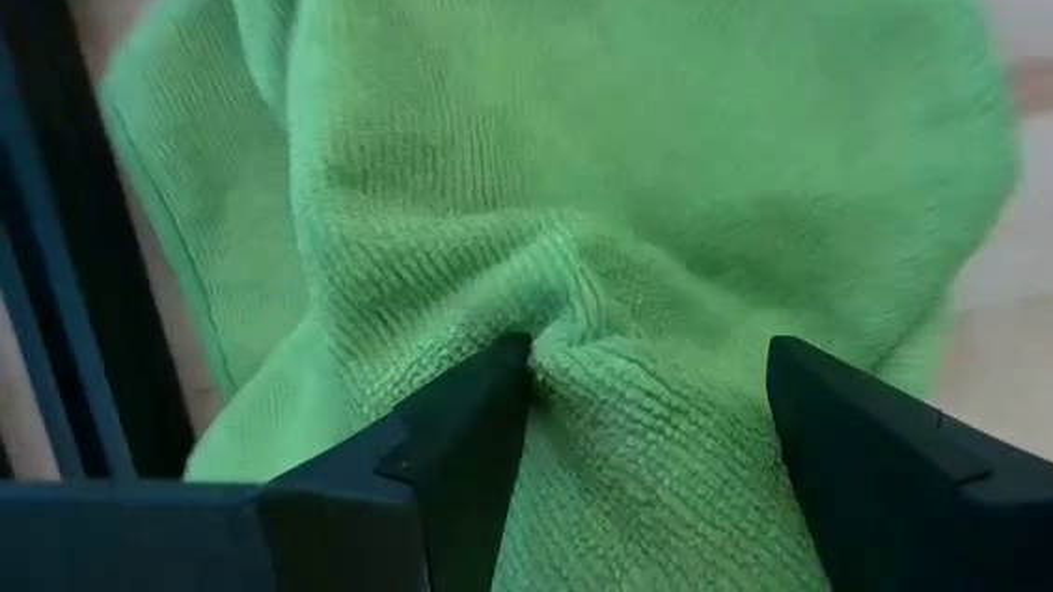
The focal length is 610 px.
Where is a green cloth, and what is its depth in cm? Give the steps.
Location: (627, 138)
Opposite edges: (170, 256), (964, 256)
Span in the image = 964 - 170 = 794 px
Real span ≈ 18.9 cm
Distance = focal length * real span / span in the image = 610 * 18.9 / 794 = 14.5 cm
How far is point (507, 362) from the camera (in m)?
0.091
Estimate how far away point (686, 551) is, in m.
0.094
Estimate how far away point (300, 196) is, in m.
0.109
